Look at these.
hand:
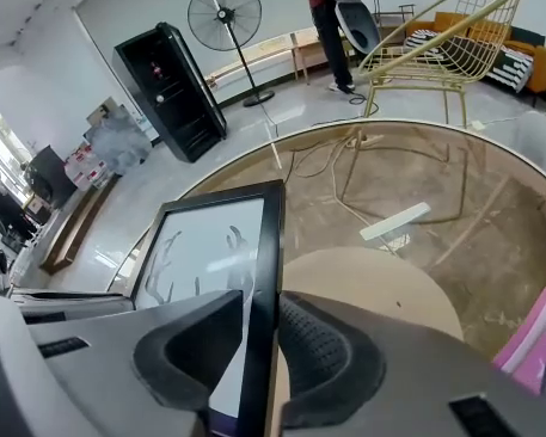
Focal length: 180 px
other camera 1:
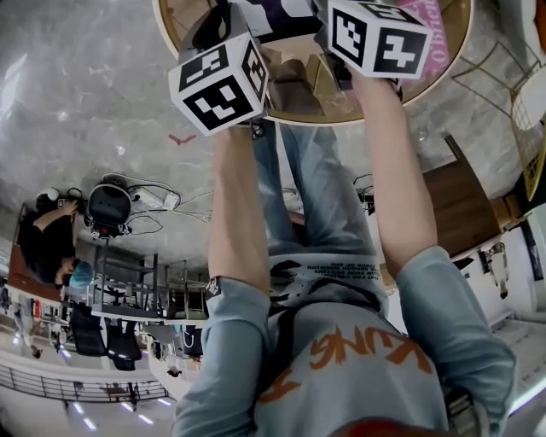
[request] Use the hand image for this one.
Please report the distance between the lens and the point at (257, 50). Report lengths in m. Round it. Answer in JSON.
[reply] {"estimate_m": 1.9}
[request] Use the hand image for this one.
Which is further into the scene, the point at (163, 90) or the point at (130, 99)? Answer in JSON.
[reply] {"estimate": "point at (130, 99)"}
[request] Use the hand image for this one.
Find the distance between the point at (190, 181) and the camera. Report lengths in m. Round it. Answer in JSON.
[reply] {"estimate_m": 1.2}
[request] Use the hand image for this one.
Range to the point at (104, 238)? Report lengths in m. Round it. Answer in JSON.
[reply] {"estimate_m": 1.2}
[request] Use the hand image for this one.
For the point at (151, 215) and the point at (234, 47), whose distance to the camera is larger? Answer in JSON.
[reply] {"estimate": "point at (234, 47)"}
